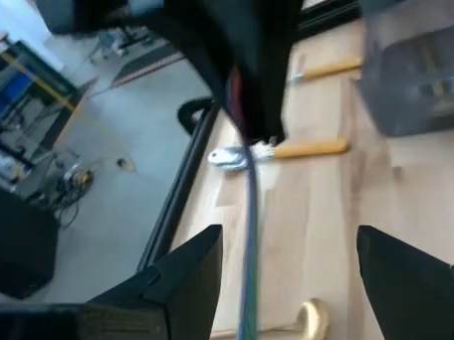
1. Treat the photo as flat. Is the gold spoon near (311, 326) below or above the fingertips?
Below
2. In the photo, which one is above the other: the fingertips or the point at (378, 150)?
The point at (378, 150)
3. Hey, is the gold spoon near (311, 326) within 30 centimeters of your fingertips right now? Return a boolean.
True
